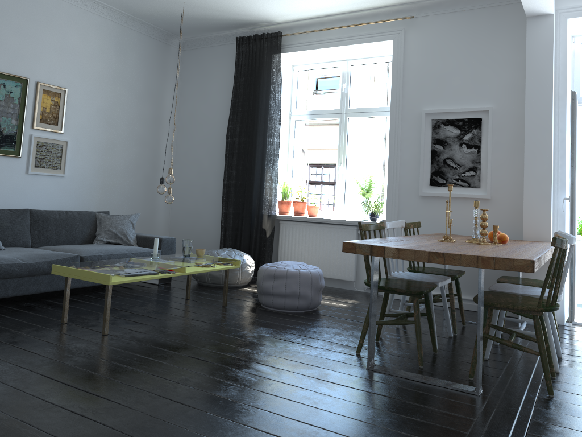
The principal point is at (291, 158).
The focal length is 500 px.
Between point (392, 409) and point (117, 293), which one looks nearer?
point (392, 409)

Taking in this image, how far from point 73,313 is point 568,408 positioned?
3285 millimetres

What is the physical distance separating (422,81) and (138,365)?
12.8 feet

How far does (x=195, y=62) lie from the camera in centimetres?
696

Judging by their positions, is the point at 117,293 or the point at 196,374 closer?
the point at 196,374

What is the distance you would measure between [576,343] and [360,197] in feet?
9.08

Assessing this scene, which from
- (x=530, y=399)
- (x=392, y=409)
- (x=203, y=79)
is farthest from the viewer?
(x=203, y=79)

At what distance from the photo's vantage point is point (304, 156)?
255 inches

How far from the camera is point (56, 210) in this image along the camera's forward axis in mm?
5057

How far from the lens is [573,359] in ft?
10.8

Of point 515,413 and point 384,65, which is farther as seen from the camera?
point 384,65

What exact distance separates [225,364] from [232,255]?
2532 millimetres

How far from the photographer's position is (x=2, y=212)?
4570mm

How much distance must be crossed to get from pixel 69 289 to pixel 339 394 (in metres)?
2.07

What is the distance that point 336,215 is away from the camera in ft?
20.1

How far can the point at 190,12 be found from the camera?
5.93m

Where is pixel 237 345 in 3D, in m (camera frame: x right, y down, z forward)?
(-0.34, 1.19, 3.19)

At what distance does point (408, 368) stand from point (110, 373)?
1.66m

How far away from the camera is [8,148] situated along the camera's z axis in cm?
498

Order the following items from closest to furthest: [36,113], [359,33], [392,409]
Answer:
1. [392,409]
2. [36,113]
3. [359,33]

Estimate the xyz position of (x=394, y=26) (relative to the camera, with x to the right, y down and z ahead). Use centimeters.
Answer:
(114, -145, 550)

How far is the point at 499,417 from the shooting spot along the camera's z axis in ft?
7.50

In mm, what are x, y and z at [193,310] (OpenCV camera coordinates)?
(-797, 1242, 4090)
